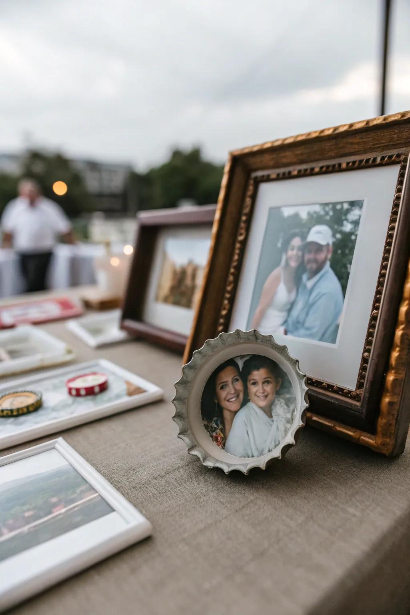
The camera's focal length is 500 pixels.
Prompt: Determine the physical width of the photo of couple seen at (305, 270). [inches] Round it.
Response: Approximately 4 inches.

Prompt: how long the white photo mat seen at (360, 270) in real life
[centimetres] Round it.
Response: Approximately 21 centimetres.

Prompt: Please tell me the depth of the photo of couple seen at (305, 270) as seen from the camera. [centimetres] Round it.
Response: Approximately 56 centimetres.

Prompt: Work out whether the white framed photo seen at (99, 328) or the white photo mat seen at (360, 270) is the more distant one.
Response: The white framed photo.

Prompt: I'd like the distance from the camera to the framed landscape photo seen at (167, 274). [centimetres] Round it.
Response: Approximately 83 centimetres.

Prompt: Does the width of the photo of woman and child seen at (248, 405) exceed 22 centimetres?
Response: Nope.

